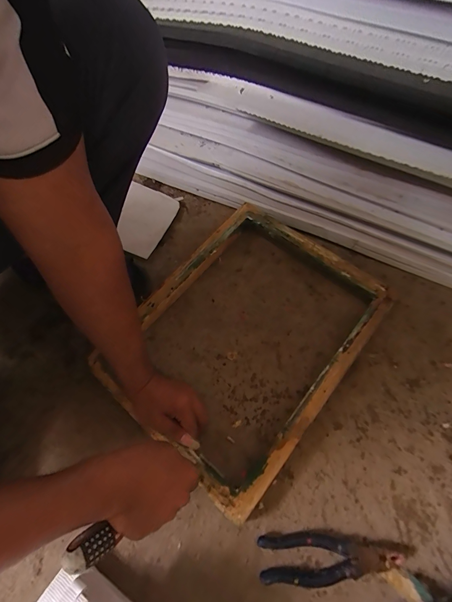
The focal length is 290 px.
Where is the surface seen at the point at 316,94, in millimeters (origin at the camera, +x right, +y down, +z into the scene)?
(136, -310, 439)

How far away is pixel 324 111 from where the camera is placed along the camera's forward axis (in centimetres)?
44.8

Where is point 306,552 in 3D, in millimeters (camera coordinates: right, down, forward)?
(112, 349, 406)

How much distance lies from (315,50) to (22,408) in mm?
728

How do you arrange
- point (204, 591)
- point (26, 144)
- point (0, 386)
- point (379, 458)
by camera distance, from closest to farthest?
point (26, 144) → point (204, 591) → point (379, 458) → point (0, 386)

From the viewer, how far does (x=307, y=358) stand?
20.32 inches

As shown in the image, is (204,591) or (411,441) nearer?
(204,591)

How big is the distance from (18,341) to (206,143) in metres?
0.546

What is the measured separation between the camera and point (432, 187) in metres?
0.473

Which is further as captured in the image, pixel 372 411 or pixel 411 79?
pixel 372 411

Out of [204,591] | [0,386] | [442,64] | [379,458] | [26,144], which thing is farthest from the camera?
[0,386]

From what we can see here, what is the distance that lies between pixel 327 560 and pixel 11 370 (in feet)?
1.938

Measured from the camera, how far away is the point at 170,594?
39.9cm

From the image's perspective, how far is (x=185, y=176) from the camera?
666mm

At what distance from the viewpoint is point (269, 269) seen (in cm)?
60.3

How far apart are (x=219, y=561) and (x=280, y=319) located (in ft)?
1.232

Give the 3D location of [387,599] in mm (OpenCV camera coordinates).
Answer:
(210, 389, 382)

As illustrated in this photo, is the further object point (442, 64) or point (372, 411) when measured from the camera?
point (372, 411)

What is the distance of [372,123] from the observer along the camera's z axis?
433 mm

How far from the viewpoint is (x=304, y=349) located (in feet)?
1.717

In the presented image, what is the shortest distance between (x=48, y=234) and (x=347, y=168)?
19.21 inches

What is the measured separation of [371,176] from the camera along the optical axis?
0.510 meters

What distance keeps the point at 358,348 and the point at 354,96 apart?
377mm
